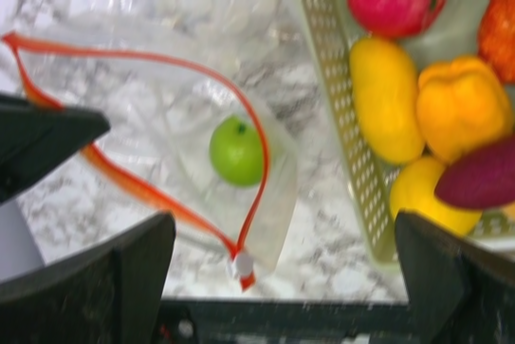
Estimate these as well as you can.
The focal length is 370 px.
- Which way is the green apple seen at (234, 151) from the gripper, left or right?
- left
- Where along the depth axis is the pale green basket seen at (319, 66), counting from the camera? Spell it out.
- thirty-one centimetres
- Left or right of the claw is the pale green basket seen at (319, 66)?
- right
